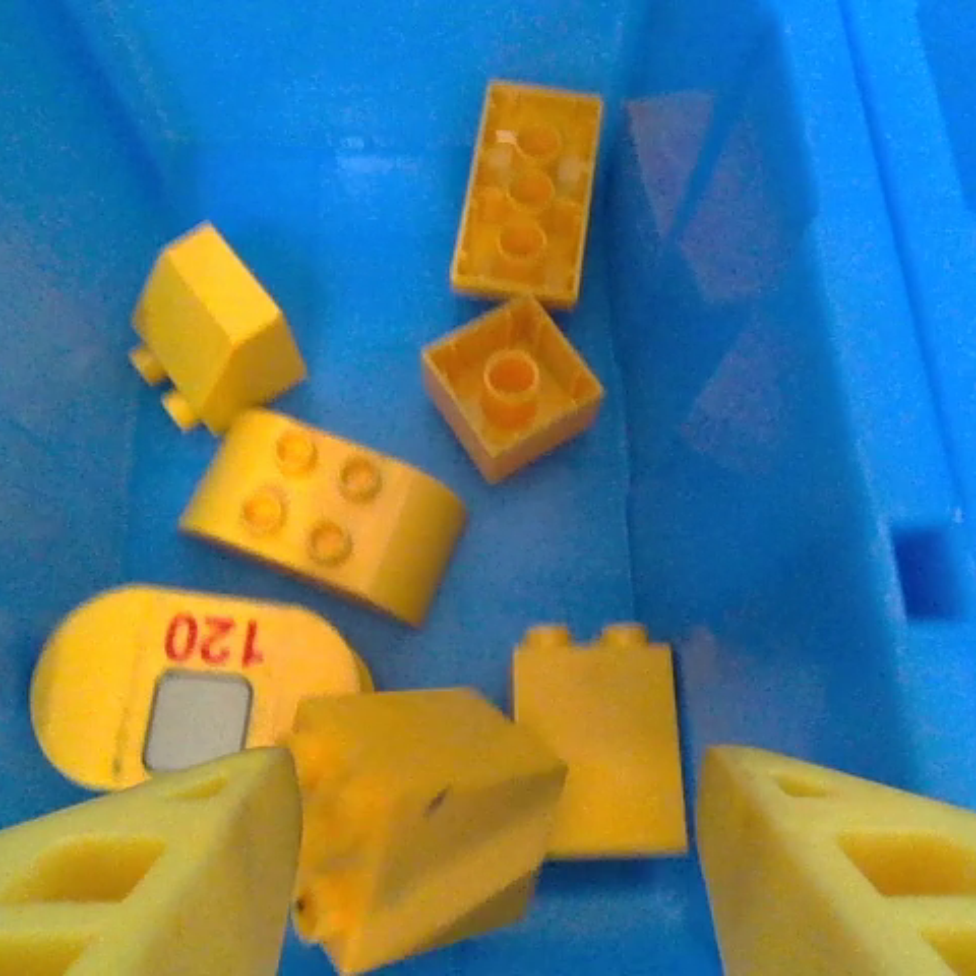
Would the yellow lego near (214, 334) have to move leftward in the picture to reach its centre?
no
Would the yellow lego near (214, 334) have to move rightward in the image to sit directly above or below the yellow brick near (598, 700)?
yes
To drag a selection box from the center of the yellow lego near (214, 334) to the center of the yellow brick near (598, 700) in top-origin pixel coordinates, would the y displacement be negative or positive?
positive
